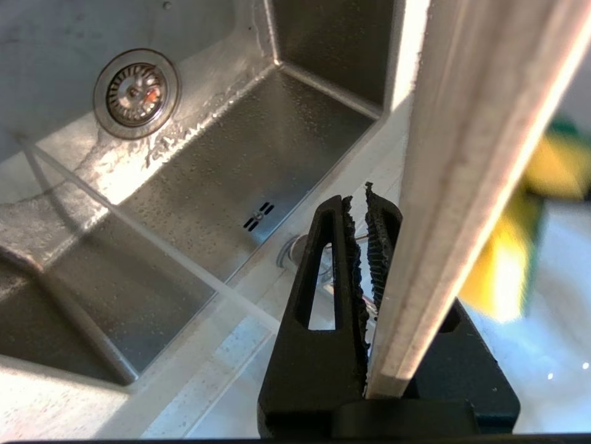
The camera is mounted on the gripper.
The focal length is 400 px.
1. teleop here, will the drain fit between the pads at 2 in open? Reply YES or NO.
NO
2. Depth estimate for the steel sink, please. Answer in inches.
23.6 in
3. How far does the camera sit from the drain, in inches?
19.5 in
